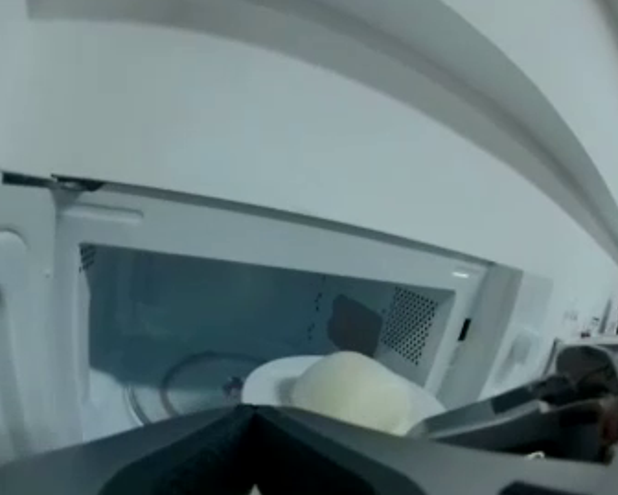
Question: Distance of point (241, 32) from camera < 30 cm? (Y/N)
Answer: N

Question: Give the pixel coordinates of the bun.
Answer: (355, 391)

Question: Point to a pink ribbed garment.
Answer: I don't see the pink ribbed garment anywhere in the frame.

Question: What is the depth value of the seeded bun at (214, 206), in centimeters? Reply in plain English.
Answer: I don't see any seeded bun in this image.

